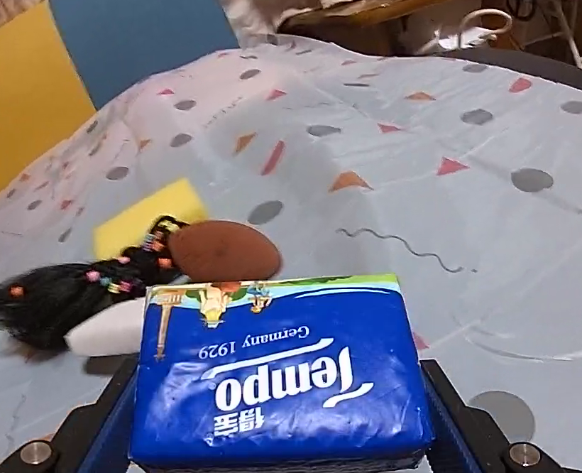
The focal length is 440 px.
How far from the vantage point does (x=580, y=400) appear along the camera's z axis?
5.70 inches

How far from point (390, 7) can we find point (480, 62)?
0.438 metres

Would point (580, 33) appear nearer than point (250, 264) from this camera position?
No

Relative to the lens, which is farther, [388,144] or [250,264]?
[388,144]

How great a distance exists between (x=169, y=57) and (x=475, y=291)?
0.926m

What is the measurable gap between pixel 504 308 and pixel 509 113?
23.5 cm

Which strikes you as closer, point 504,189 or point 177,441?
point 177,441

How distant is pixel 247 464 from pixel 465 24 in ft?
3.483

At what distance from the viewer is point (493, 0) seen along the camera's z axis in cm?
93.5

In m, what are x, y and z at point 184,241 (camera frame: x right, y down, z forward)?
(-0.067, 0.003, 0.268)

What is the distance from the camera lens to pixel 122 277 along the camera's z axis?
29.9 centimetres

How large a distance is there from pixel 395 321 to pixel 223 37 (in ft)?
3.276

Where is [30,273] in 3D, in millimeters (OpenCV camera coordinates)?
(-193, 27, 284)

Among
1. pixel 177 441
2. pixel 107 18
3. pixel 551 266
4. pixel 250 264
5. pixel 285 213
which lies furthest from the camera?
pixel 107 18

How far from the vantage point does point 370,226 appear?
0.262m

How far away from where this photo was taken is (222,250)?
0.266 m

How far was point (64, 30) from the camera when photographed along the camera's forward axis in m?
0.847

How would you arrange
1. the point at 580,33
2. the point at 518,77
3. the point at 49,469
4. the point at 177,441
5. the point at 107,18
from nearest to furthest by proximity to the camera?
the point at 49,469, the point at 177,441, the point at 518,77, the point at 107,18, the point at 580,33

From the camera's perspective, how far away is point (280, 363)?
0.331 feet

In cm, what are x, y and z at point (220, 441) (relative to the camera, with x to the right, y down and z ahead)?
(-1.5, 4.5, 8.9)

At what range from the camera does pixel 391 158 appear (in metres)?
0.338

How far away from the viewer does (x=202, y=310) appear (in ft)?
0.368

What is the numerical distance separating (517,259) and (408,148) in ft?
0.521
